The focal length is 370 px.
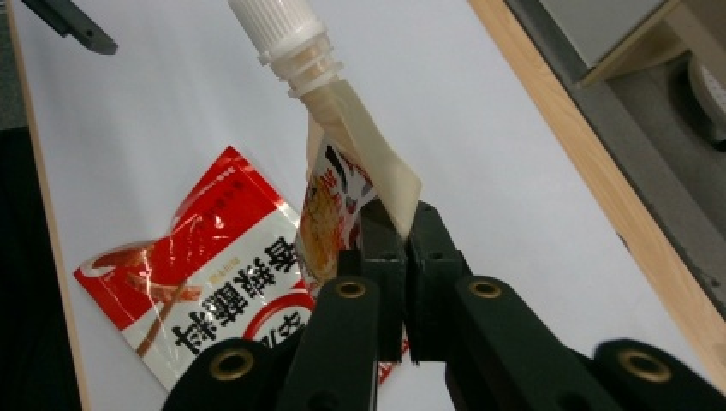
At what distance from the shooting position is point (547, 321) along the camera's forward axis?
344 millimetres

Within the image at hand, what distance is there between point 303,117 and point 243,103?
0.06 metres

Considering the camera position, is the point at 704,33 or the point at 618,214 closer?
the point at 618,214

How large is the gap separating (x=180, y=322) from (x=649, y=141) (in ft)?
5.55

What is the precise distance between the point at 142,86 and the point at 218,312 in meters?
0.22

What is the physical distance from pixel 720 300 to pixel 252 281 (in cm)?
152.9

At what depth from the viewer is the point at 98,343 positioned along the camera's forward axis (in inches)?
10.14

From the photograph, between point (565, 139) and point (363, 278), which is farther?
point (565, 139)

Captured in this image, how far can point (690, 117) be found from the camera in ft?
4.92

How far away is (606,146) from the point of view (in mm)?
1339

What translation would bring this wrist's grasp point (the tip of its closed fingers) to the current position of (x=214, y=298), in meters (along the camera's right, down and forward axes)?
(-0.120, 0.064, 0.168)

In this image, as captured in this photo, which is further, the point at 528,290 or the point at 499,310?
the point at 528,290

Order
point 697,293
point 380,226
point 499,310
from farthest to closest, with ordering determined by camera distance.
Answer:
point 697,293, point 380,226, point 499,310

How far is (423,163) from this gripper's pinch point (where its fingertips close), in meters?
0.28

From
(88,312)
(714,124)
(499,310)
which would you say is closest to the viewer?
(499,310)

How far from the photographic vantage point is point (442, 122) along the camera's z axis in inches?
16.08

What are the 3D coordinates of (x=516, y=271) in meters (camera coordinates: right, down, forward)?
(0.148, 0.064, 0.357)

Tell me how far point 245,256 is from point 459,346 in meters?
0.25

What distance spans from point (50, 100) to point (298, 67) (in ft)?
1.13

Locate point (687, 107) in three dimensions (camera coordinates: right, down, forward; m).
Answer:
(1.340, -0.404, 1.521)

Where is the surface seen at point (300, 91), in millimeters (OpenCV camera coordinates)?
(-16, -30, 99)

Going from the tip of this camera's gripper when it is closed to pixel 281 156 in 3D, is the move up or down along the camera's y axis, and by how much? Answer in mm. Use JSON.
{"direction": "up", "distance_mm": 52}

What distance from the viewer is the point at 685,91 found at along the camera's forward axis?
1560 millimetres

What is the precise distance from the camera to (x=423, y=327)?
3.15 inches

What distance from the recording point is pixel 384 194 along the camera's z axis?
9.6 cm

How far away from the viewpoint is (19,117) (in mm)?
922

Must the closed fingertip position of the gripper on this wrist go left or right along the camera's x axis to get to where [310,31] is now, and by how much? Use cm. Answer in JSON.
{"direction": "left", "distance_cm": 2.2}
